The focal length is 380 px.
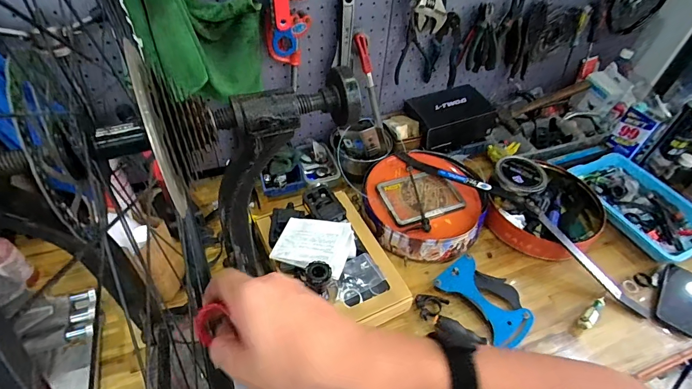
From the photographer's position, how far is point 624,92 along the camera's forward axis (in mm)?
1094

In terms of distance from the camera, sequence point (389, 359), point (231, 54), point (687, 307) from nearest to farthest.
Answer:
point (389, 359) < point (231, 54) < point (687, 307)

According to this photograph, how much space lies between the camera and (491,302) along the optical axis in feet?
2.612

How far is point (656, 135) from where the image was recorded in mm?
1019

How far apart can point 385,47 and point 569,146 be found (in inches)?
24.07

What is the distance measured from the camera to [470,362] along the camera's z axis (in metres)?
0.251

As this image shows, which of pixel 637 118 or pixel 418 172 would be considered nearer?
pixel 418 172

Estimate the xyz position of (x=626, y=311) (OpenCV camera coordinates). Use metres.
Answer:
(0.604, 0.252, 0.812)

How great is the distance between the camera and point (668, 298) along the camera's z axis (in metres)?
0.843

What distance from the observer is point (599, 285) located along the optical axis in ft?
2.703

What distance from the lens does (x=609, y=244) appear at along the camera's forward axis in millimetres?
914

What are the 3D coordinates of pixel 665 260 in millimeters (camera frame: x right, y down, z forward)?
(758, 156, 893)

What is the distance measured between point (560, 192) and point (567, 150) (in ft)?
0.482

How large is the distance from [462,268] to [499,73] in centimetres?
61.0

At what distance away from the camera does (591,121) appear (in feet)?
3.621

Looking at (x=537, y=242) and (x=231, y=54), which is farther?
(x=537, y=242)

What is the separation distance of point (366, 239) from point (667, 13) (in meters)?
1.050

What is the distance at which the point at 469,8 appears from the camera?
2.988ft

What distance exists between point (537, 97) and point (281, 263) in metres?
0.947

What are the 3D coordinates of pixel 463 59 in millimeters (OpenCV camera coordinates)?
(306, -351, 978)

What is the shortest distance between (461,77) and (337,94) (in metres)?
0.785

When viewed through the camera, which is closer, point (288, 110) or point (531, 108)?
point (288, 110)

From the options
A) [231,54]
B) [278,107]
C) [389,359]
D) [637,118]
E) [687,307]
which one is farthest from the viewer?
[637,118]
